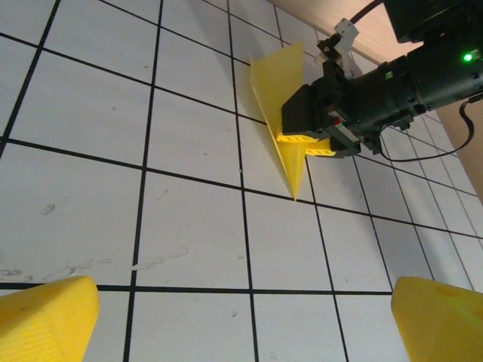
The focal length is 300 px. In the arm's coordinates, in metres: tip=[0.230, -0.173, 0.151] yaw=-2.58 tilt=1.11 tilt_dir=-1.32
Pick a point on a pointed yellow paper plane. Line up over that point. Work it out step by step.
Pointed yellow paper plane: pixel (275, 83)
Spot straight below the gripper: (129, 331)
Gap right in the picture ≈ 0.118 m
Gap up in the picture ≈ 0.287 m
Picture right, in the arm's axes = (cos(yaw), sin(yaw)) = (cos(-2.58), sin(-2.58)) = (-0.846, -0.533)
Picture up, in the arm's axes = (-sin(yaw), cos(yaw)) = (0.533, -0.846)
Move = gap right * picture right + gap up * picture up = 0.118 * (-0.846, -0.533) + 0.287 * (0.533, -0.846) = (0.053, -0.306) m
Goal = tip + move = (0.230, -0.173) + (0.053, -0.306) = (0.283, -0.479) m
Length of the move = sqrt(0.053^2 + (-0.306)^2) = 0.311 m
Already lined up (within 0.02 m)? 0.311 >= 0.02, so no
